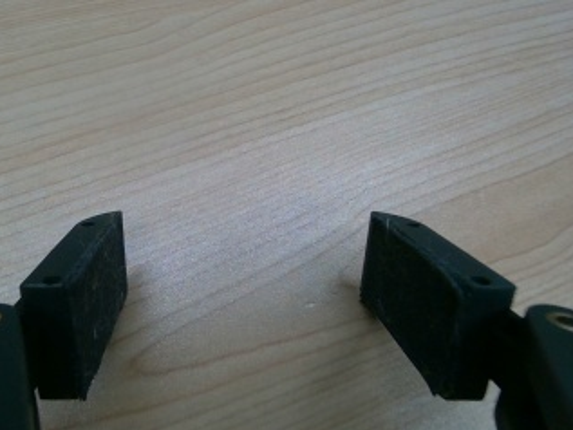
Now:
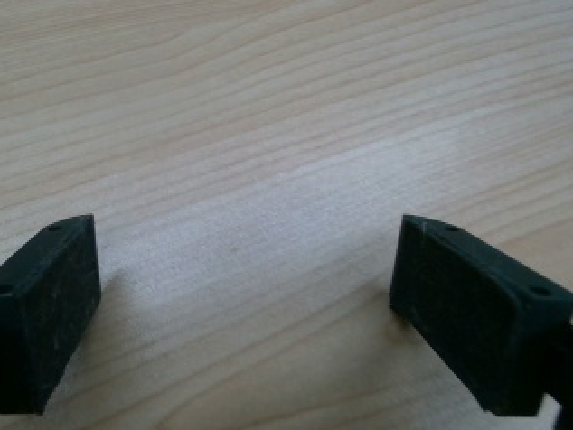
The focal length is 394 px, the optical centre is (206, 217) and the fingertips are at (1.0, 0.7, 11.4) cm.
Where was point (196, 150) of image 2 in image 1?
[169, 125]
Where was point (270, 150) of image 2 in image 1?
[237, 124]
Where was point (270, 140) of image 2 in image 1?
[237, 114]
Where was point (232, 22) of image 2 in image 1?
[204, 12]
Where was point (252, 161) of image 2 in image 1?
[221, 133]
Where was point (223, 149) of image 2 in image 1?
[194, 123]
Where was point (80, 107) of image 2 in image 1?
[61, 87]
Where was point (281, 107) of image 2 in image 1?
[248, 85]
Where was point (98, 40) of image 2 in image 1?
[78, 28]
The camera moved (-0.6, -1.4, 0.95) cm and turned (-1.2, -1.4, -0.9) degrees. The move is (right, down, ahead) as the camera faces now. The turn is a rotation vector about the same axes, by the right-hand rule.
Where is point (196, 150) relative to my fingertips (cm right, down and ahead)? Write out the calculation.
Match in image 1: (169, 125)
Lens distortion: small
Corrected for the turn = (169, 125) rotated by (1.2, 1.4, 0.9) degrees = (180, 116)
Parallax in y = 116 - 150 = -34 px
Pixels from centre = 116 - 217 = -101 px
Depth = (focal length * move down - pixels from centre * move ahead) / parallax = (394 * (-1.4) - (-101) * 0.95) / (-34) = (-551.6 - (-95.95)) / (-34) = -455.65 / (-34) = 13.4 cm
Right of the camera = (x - centre x) * depth / focal length = (196 - 206) * 13.4 / 394 = -0.3 cm
Down from the camera = (y - centre y) * depth / focal length = (150 - 217) * 13.4 / 394 = -2.3 cm
From the fingertips = (right, down, depth) - fingertips = (-0.3, -2.3, 13.4) - (1.0, 0.7, 11.4) = (-1.3, -3.0, 2.0) cm
If I closed now, would that point be between the fingertips? no
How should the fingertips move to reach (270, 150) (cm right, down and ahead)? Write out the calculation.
Match in image 1: (237, 124)
Lens distortion: small
Corrected for the turn = (237, 124) rotated by (1.2, 1.4, 0.9) degrees = (248, 116)
Parallax in y = 116 - 150 = -34 px
Pixels from centre = 116 - 217 = -101 px
Depth = (focal length * move down - pixels from centre * move ahead) / parallax = (394 * (-1.4) - (-101) * 0.95) / (-34) = (-551.6 - (-95.95)) / (-34) = -455.65 / (-34) = 13.4 cm
Right of the camera = (x - centre x) * depth / focal length = (270 - 206) * 13.4 / 394 = 2.2 cm
Down from the camera = (y - centre y) * depth / focal length = (150 - 217) * 13.4 / 394 = -2.3 cm
From the fingertips = (right, down, depth) - fingertips = (2.2, -2.3, 13.4) - (1.0, 0.7, 11.4) = (1.2, -3.0, 2.0) cm
If I closed now, would that point be between the fingertips? no
